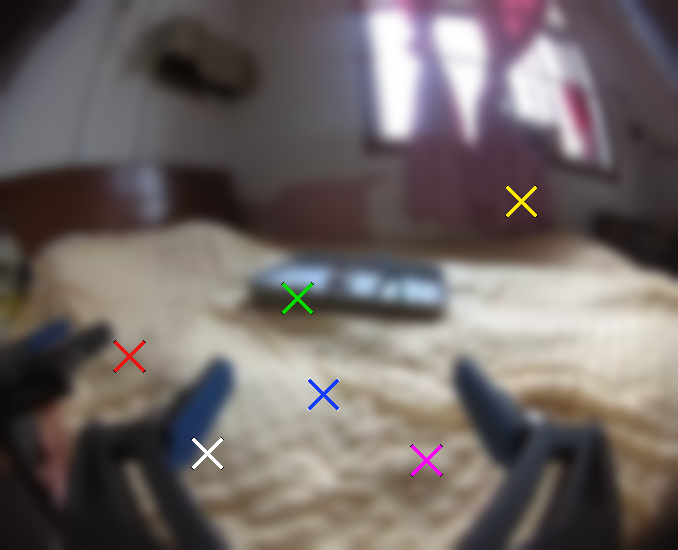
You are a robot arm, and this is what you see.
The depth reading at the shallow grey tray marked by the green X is 16.9 inches.
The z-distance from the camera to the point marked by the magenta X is 5.2 inches.
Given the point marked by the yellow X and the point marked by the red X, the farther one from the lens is the point marked by the yellow X.
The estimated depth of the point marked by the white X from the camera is 5.5 inches.
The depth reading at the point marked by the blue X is 8.2 inches.
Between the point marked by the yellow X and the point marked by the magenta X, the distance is 56.5 inches.
